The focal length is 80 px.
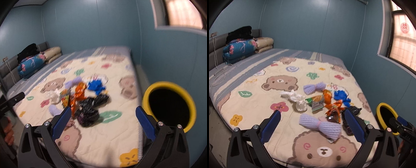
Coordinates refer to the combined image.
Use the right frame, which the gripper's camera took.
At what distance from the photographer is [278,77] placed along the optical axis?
0.523 meters

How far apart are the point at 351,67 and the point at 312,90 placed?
1677mm

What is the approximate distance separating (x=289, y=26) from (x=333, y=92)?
1.877 m

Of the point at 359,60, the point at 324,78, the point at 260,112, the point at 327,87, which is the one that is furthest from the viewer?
the point at 359,60

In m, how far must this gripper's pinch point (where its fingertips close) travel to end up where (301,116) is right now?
0.161

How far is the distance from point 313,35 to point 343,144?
1867mm

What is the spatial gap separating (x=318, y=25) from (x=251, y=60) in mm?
1479

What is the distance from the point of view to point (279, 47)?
174.1 cm

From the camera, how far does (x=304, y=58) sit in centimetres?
113.2

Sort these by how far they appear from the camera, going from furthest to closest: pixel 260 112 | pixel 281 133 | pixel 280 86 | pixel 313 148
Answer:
pixel 280 86
pixel 260 112
pixel 281 133
pixel 313 148

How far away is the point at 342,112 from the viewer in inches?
12.29

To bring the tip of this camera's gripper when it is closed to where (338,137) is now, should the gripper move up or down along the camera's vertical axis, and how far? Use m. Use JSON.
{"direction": "down", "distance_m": 0.121}

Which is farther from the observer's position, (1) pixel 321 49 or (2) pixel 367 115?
(1) pixel 321 49

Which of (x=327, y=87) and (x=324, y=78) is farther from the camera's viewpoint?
(x=324, y=78)

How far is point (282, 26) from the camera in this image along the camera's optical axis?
55.62 inches

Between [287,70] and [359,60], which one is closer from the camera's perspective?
[287,70]

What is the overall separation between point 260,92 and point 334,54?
170.0cm

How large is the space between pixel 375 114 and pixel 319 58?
1120 mm

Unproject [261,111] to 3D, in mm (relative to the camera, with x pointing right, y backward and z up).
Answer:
(-216, -273, -99)

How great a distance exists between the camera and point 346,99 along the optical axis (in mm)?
412

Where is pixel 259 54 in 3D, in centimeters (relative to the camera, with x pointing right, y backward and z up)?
(-101.8, -119.4, 65.9)

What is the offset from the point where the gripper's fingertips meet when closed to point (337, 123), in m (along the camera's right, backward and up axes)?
(0.082, -0.101, -0.082)

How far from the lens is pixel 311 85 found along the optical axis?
1.475ft

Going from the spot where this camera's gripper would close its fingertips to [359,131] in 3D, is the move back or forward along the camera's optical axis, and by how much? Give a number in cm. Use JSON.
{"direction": "back", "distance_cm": 6.4}

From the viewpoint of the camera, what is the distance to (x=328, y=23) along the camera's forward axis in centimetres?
126.8

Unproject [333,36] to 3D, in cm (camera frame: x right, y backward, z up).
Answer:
(45.9, -141.9, 112.2)

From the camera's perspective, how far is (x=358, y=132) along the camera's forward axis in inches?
2.66
